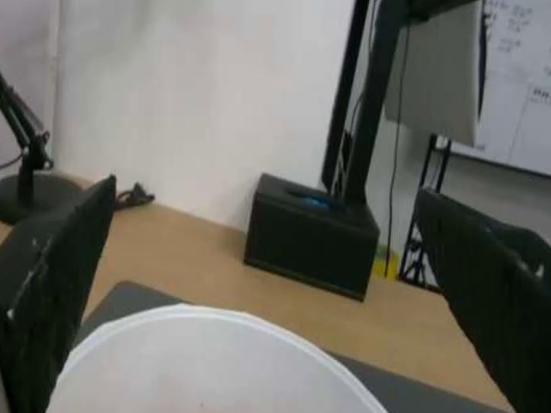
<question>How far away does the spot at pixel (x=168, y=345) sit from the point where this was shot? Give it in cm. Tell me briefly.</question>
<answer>Close to 30.9 centimetres.</answer>
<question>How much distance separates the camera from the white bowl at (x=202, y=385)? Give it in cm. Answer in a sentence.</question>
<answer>I'd estimate 32.6 centimetres.</answer>
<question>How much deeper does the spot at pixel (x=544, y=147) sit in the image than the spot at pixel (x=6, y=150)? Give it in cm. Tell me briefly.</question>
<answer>About 189.5 centimetres further away.</answer>
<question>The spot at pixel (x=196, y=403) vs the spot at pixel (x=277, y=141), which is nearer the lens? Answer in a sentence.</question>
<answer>The spot at pixel (x=196, y=403) sits closer.</answer>
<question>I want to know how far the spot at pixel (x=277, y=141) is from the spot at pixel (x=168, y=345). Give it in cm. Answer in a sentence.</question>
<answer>My estimate is 48.4 centimetres.</answer>
